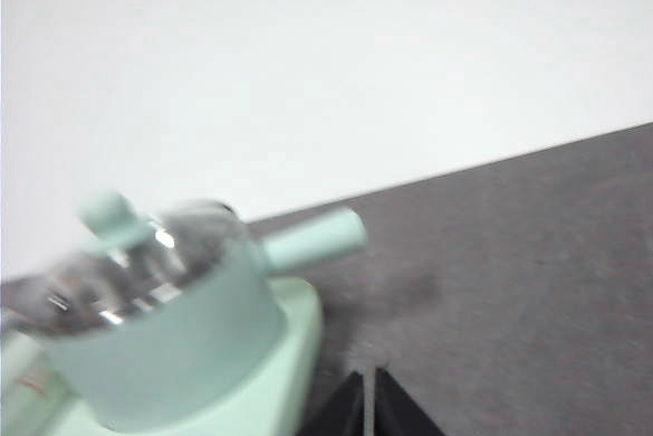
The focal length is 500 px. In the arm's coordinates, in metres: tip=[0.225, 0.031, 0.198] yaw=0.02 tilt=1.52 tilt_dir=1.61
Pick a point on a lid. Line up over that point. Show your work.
Lid: pixel (140, 262)
Going straight down, the gripper lands: below the picture
Offset right in the picture ≈ -0.166 m
Offset up in the picture ≈ 0.214 m
Picture right, in the arm's axes = (cos(yaw), sin(yaw)) = (cos(0.02), sin(0.02)) = (1.000, 0.020)
Picture up, in the arm's axes = (-sin(yaw), cos(yaw)) = (-0.020, 1.000)
Move = offset right * picture right + offset up * picture up = -0.166 * (1.000, 0.020) + 0.214 * (-0.020, 1.000) = (-0.170, 0.211) m
New position = tip + move = (0.225, 0.031) + (-0.170, 0.211) = (0.055, 0.242) m
Distance to move = sqrt((-0.170)^2 + 0.211^2) = 0.271 m
Lined up to begin with (within 0.02 m)? 0.271 >= 0.02, so no
